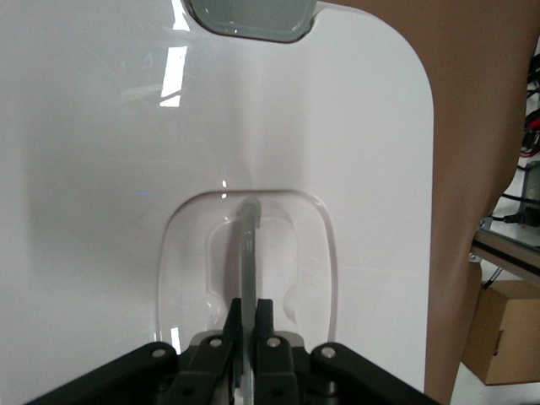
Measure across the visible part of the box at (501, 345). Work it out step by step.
True size ≈ 18.8 cm
Opposite edges: (501, 281), (501, 384)
Size in pixels = 384 − 281 = 103 px
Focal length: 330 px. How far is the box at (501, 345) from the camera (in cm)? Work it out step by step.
Depth = focal length × true size ÷ size in pixels = 330 × 18.8 ÷ 103 = 60.2 cm
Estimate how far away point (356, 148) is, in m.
0.180
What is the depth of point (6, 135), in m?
0.152
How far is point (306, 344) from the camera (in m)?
0.197
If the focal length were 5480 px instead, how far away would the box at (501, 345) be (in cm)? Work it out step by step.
Depth = focal length × true size ÷ size in pixels = 5480 × 18.8 ÷ 103 = 1000.2 cm
